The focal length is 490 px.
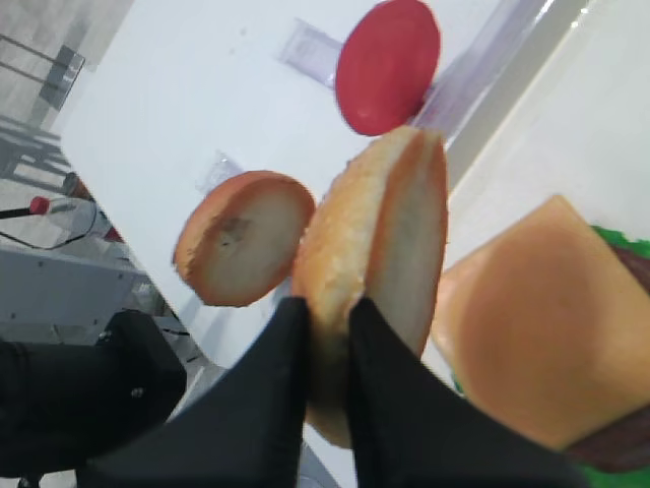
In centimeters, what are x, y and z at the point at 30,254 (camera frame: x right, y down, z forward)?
(-48.0, 4.3, 80.9)

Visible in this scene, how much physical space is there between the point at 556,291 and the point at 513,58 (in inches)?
5.44

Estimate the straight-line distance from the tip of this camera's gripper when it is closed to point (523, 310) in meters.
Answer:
0.127

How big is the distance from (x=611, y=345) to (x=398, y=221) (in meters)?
0.123

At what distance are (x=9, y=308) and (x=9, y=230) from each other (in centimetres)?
194.8

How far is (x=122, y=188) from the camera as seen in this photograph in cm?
50.7

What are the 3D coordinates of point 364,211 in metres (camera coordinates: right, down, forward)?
(0.009, -0.004, 0.116)

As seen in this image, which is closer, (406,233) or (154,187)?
(406,233)

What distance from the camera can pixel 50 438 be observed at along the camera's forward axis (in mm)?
358

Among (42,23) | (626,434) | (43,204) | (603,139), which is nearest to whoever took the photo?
(626,434)

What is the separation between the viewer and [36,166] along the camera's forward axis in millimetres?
1083

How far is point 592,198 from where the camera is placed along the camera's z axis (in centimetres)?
26.1

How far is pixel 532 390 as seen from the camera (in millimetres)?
206

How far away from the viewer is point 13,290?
80.1 cm

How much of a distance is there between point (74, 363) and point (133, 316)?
69 mm

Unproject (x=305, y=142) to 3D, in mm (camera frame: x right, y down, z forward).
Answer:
(-18, -66, 386)

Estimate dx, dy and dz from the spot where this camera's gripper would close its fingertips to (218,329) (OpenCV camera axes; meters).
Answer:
(-0.086, 0.055, 0.269)

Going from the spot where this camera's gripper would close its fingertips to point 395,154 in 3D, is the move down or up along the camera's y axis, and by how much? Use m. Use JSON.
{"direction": "up", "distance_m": 0.044}

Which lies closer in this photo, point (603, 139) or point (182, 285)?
point (603, 139)

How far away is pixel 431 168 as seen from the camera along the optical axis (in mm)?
150

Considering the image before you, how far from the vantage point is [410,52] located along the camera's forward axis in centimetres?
29.4

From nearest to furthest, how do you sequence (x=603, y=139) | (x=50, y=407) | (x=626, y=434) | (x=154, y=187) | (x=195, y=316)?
(x=626, y=434) → (x=603, y=139) → (x=50, y=407) → (x=195, y=316) → (x=154, y=187)

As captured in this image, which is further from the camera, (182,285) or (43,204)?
(43,204)

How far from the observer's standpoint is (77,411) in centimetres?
36.9

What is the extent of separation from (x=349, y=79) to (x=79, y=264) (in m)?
0.758

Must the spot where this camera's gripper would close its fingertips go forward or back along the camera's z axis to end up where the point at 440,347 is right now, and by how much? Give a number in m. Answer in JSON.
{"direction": "forward", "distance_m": 0.109}

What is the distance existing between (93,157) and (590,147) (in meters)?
0.488
